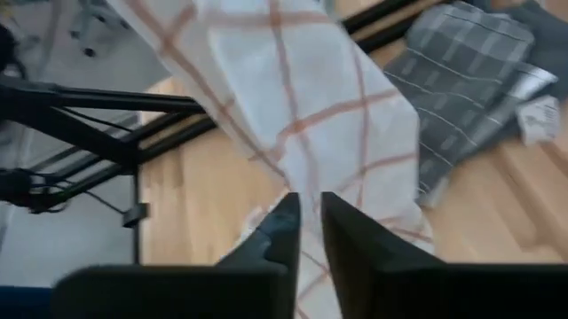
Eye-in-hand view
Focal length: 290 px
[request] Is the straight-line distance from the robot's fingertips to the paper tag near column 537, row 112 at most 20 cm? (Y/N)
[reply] N
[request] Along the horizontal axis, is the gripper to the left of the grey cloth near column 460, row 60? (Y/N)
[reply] Y
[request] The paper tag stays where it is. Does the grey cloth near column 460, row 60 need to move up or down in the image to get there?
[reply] Down
